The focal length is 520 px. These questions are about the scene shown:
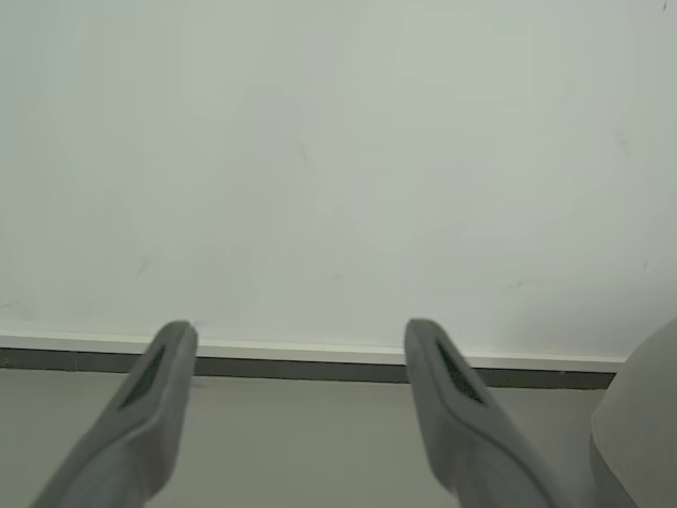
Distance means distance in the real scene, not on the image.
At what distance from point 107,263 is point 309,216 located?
29.1 centimetres

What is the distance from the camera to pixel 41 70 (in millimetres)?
577

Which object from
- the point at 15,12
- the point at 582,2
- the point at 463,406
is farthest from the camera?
the point at 582,2

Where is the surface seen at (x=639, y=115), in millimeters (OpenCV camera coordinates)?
(397, -182, 733)

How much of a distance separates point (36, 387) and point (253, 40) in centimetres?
58.2

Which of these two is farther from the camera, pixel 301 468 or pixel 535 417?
pixel 535 417

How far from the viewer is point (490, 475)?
0.233 feet

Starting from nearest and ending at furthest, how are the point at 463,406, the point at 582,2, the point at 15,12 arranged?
the point at 463,406
the point at 15,12
the point at 582,2

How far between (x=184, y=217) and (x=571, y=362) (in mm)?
700

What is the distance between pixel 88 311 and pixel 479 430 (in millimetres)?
766

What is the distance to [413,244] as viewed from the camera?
77.0 cm

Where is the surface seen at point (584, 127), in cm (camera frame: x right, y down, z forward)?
(32.3, -16.7, 72.8)

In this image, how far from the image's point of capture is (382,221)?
2.437 feet

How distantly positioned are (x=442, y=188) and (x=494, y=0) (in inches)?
9.04

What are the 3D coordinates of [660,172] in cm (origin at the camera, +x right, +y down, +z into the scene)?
(45.4, -11.4, 78.0)

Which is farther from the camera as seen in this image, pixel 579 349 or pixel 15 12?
pixel 579 349

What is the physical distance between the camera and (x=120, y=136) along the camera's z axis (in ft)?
2.056

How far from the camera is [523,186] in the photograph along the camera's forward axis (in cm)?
75.4

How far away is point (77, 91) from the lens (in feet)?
1.949

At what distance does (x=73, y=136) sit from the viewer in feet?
2.019

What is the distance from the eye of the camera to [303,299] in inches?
30.88

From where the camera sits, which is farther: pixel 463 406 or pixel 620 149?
pixel 620 149

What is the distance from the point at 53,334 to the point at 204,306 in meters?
0.234
